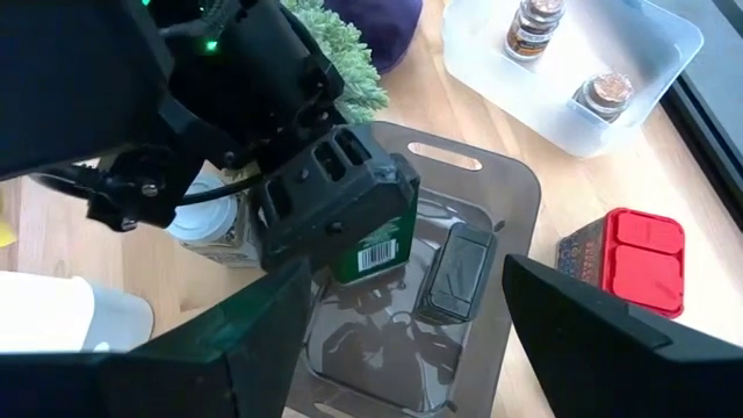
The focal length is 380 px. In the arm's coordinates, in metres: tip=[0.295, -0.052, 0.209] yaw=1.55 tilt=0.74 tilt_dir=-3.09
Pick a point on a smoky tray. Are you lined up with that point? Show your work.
Smoky tray: pixel (510, 185)
Spot straight below the gripper: (401, 330)
Error right in the picture ≈ 0.081 m
Error up in the picture ≈ 0.097 m
Picture right, in the arm's axes = (cos(yaw), sin(yaw)) = (cos(1.55), sin(1.55)) = (0.021, 1.000)
Picture up, in the arm's axes = (-sin(yaw), cos(yaw)) = (-1.000, 0.021)
Move = error right * picture right + error up * picture up = 0.081 * (0.021, 1.000) + 0.097 * (-1.000, 0.021) = (-0.095, 0.083) m
New position = tip + move = (0.295, -0.052) + (-0.095, 0.083) = (0.200, 0.031) m
Length of the move = sqrt((-0.095)^2 + 0.083^2) = 0.126 m
Lined up (within 0.02 m)? 0.126 >= 0.02, so no
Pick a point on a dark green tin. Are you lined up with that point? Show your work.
Dark green tin: pixel (374, 246)
Spot straight below the gripper: (401, 330)
Error right in the picture ≈ -0.017 m
Error up in the picture ≈ 0.047 m
Picture right, in the arm's axes = (cos(yaw), sin(yaw)) = (cos(1.55), sin(1.55)) = (0.021, 1.000)
Picture up, in the arm's axes = (-sin(yaw), cos(yaw)) = (-1.000, 0.021)
Move = error right * picture right + error up * picture up = -0.017 * (0.021, 1.000) + 0.047 * (-1.000, 0.021) = (-0.047, -0.016) m
New position = tip + move = (0.295, -0.052) + (-0.047, -0.016) = (0.248, -0.068) m
Length of the move = sqrt((-0.047)^2 + (-0.016)^2) = 0.050 m
Lined up (within 0.02 m)? 0.050 >= 0.02, so no
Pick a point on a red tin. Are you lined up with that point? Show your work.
Red tin: pixel (622, 260)
Spot straight below the gripper: (401, 330)
Error right in the picture ≈ 0.141 m
Error up in the picture ≈ 0.036 m
Picture right, in the arm's axes = (cos(yaw), sin(yaw)) = (cos(1.55), sin(1.55)) = (0.021, 1.000)
Picture up, in the arm's axes = (-sin(yaw), cos(yaw)) = (-1.000, 0.021)
Move = error right * picture right + error up * picture up = 0.141 * (0.021, 1.000) + 0.036 * (-1.000, 0.021) = (-0.033, 0.142) m
New position = tip + move = (0.295, -0.052) + (-0.033, 0.142) = (0.262, 0.090) m
Length of the move = sqrt((-0.033)^2 + 0.142^2) = 0.146 m
Lined up (within 0.02 m)? 0.146 >= 0.02, so no
